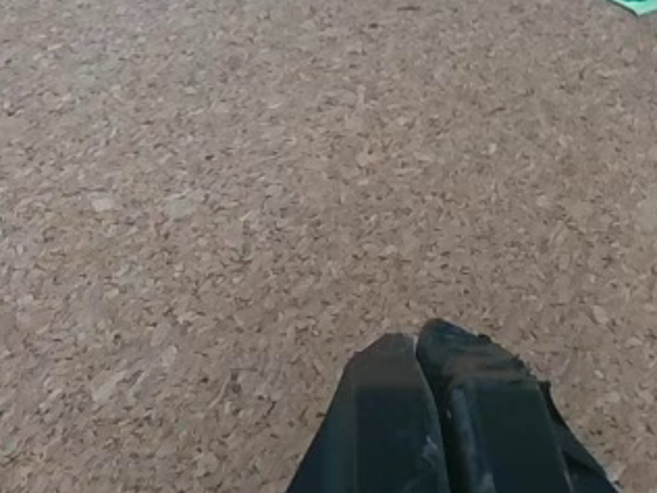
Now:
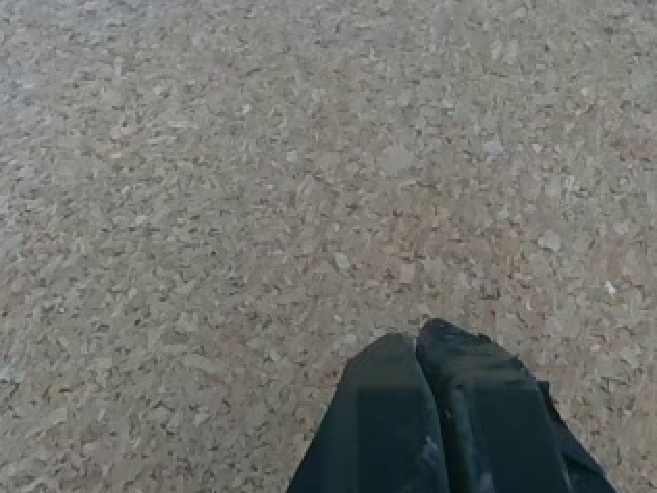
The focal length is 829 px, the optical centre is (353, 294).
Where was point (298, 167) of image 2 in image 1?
[548, 212]
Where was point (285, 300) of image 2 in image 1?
[543, 349]
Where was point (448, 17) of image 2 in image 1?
out of view
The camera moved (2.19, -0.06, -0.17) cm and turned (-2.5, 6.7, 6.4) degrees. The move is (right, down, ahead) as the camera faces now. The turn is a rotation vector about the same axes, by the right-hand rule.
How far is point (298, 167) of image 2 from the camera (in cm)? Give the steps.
Match in image 1: (548, 212)
Lens distortion: small
Corrected for the turn = (548, 212) rotated by (2.5, -6.7, -6.4) degrees = (437, 162)
Shift in x = 437 − 298 = 139 px
Pixels from centre = 437 − 353 = 84 px
Depth = (focal length × move right − pixels from centre × move ahead) ÷ shift = (829 × 2.19 − 84 × (-0.17)) ÷ 139 = (1815.51 − (-14.28)) ÷ 139 = 1829.79 ÷ 139 = 13.2 cm
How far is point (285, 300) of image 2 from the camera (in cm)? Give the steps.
Match in image 1: (543, 349)
Lens distortion: small
Corrected for the turn = (543, 349) rotated by (2.5, -6.7, -6.4) degrees = (446, 296)
Shift in x = 446 − 285 = 161 px
Pixels from centre = 446 − 353 = 93 px
Depth = (focal length × move right − pixels from centre × move ahead) ÷ shift = (829 × 2.19 − 93 × (-0.17)) ÷ 161 = (1815.51 − (-15.81)) ÷ 161 = 1831.32 ÷ 161 = 11.4 cm
